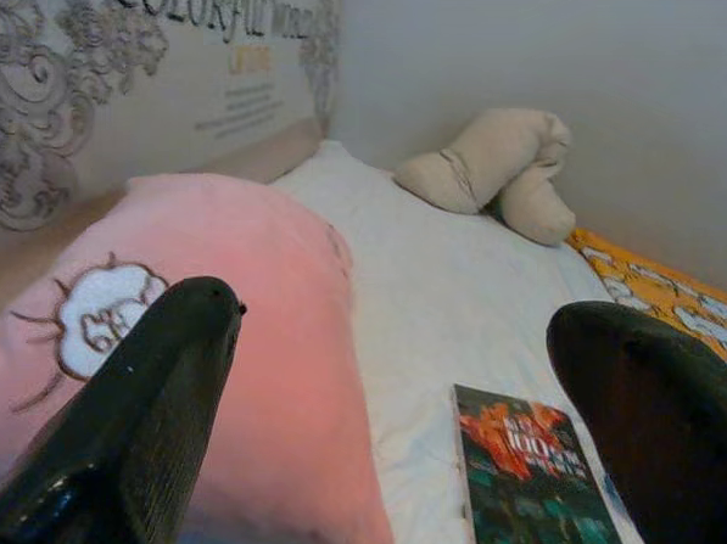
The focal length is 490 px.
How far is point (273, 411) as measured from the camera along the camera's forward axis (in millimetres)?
287

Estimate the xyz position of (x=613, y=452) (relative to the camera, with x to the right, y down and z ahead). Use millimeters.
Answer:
(42, 31, 84)

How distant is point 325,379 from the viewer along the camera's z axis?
33.0cm

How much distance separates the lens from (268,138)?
3.416 feet

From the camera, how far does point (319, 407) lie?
31.0cm

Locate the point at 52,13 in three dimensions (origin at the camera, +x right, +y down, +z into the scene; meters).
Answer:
(-0.258, -0.215, 0.411)

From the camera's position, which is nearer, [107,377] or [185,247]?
[107,377]

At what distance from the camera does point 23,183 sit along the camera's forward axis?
42.2 centimetres

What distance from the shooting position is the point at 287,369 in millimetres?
313

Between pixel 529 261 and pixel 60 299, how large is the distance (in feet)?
3.376

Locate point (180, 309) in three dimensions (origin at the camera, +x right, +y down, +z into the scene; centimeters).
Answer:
(-3.1, 0.7, 8.5)

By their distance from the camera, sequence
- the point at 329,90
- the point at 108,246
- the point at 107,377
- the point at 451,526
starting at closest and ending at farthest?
the point at 107,377 < the point at 108,246 < the point at 451,526 < the point at 329,90

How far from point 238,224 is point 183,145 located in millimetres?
347

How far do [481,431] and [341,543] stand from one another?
10.98 inches

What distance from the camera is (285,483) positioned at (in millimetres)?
275

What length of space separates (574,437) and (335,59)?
3.867 feet

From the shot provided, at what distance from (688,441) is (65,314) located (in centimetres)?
29.0

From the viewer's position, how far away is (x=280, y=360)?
31.4 centimetres

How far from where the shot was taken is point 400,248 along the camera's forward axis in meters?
0.929

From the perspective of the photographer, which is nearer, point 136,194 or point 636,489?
point 636,489

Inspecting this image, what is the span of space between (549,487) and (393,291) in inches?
14.31

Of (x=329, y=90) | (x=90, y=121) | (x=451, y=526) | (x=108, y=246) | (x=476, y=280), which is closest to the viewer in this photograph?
(x=108, y=246)

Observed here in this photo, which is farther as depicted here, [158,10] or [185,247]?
[158,10]
